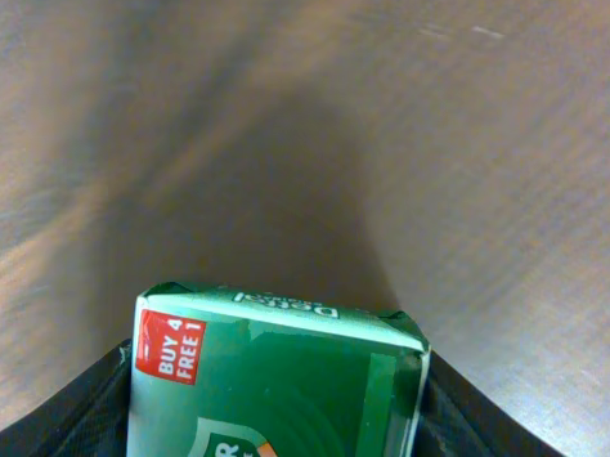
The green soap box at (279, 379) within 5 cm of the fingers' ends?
yes
